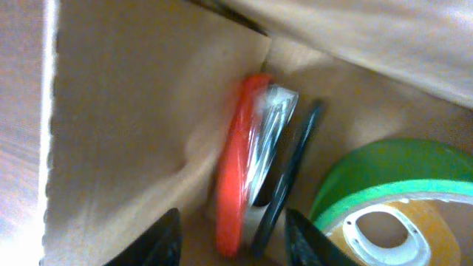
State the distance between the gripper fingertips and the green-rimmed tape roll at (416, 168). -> About 2.7 in.
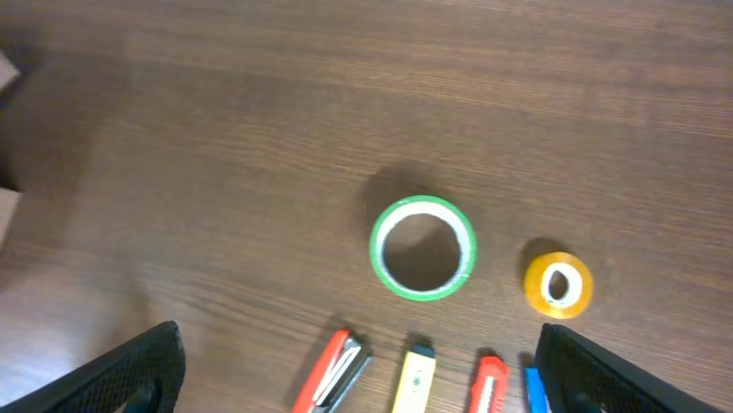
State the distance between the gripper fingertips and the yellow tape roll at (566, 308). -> About 11.4 in.
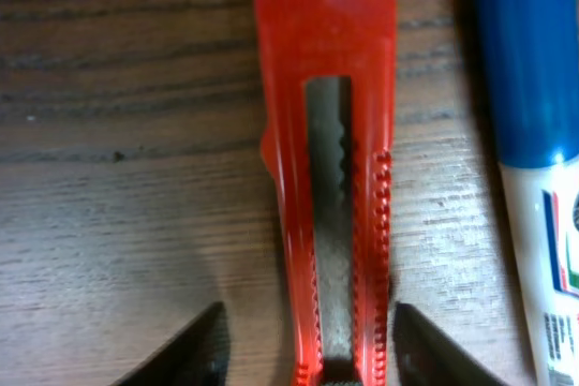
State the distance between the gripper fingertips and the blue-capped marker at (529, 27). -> About 3.2 in.
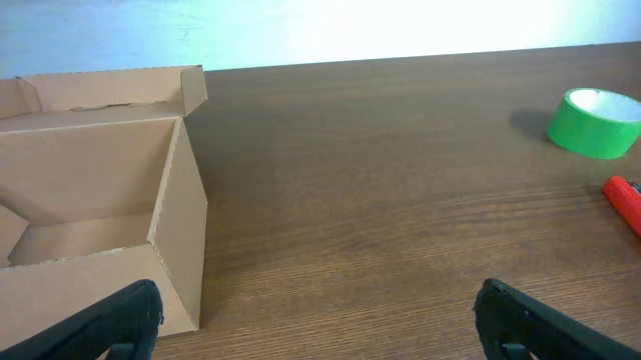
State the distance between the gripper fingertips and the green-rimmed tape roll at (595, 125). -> About 17.1 in.
